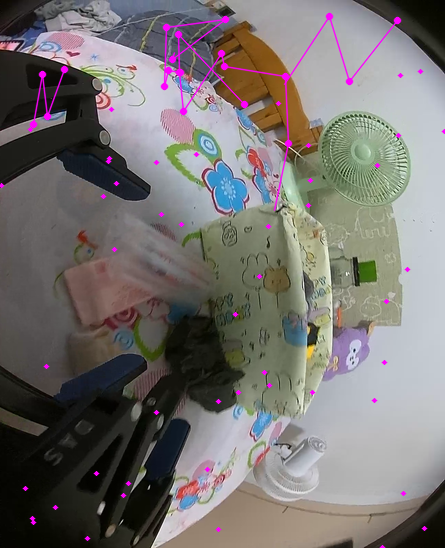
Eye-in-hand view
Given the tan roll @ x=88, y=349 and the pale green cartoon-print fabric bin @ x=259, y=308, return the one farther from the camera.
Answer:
pale green cartoon-print fabric bin
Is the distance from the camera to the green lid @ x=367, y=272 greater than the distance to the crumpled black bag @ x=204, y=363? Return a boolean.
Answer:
true
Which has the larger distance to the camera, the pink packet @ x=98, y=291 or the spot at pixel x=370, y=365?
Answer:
spot at pixel x=370, y=365
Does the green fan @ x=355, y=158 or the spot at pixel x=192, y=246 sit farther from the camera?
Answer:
green fan @ x=355, y=158
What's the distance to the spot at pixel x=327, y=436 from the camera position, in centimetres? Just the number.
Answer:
55.3
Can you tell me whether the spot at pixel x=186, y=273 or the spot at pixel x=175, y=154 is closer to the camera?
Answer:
spot at pixel x=186, y=273
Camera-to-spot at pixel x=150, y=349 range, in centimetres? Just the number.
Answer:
15.9
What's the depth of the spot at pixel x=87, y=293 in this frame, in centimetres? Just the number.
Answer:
12.0
